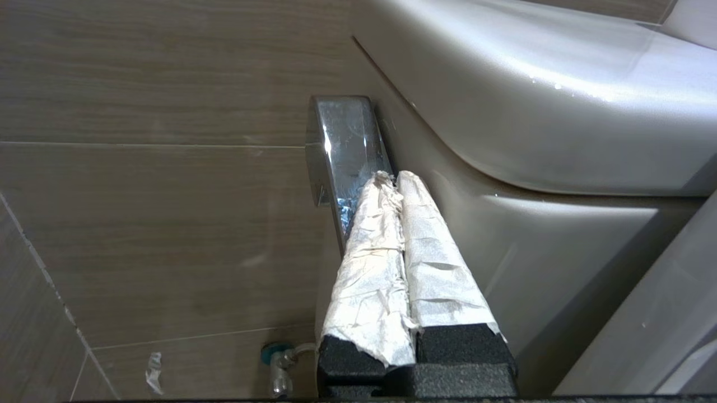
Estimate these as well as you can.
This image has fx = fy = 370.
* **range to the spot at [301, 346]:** 59.1 cm.
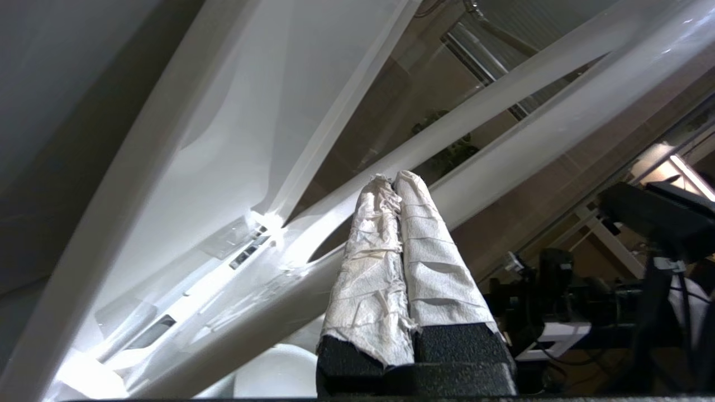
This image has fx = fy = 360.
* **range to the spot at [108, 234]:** 13.4 cm.
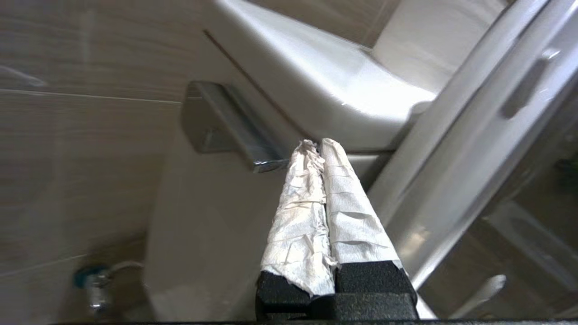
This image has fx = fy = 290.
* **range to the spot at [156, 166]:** 46.5 cm.
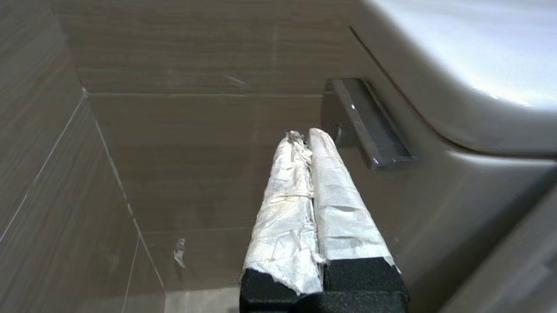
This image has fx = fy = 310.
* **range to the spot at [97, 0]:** 38.6 cm.
